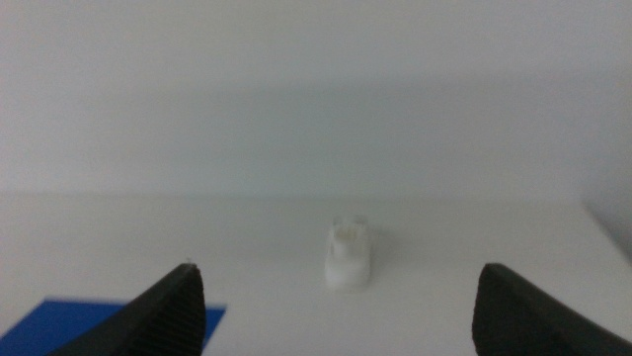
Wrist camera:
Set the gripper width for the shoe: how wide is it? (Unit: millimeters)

About 47 mm

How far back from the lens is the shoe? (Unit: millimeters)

About 479 mm

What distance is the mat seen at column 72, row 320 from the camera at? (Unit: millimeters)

About 428 mm

